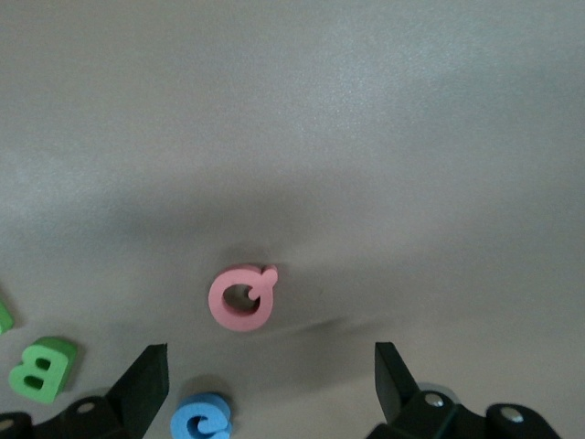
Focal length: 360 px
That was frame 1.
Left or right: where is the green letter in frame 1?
left
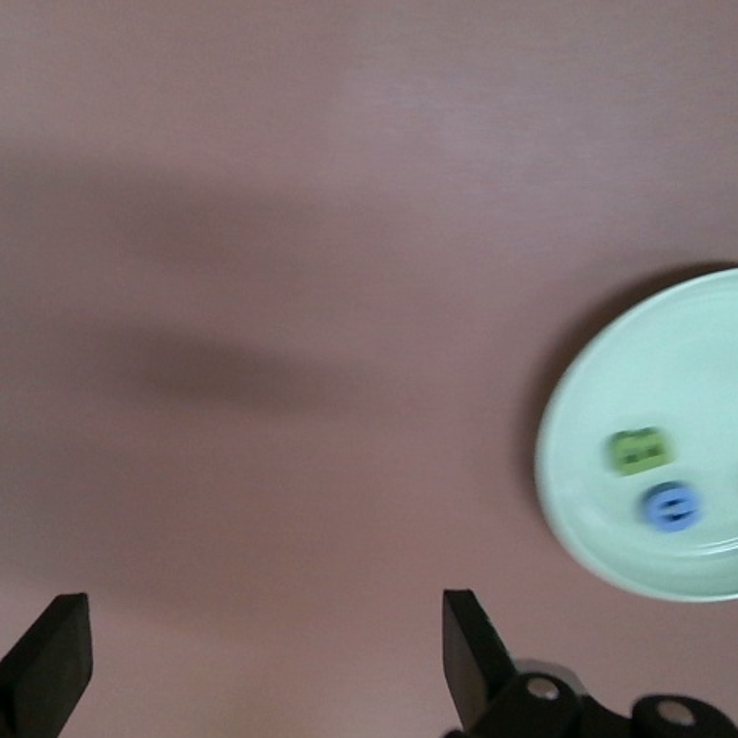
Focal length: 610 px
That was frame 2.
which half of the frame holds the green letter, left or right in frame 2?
right
